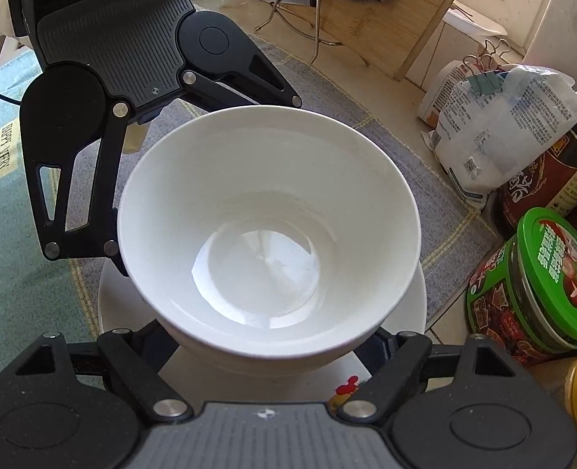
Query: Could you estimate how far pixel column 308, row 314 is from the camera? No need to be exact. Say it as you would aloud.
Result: One hundred twenty-six millimetres.
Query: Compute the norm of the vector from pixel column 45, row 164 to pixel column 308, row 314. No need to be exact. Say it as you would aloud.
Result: One hundred twenty-eight millimetres.
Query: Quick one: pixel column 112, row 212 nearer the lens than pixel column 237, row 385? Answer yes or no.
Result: Yes.
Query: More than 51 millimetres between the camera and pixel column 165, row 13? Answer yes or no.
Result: Yes.
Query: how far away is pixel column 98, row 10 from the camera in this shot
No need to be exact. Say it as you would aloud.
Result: One hundred two millimetres.
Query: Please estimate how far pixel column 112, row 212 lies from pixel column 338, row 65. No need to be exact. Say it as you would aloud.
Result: Three hundred sixty millimetres.
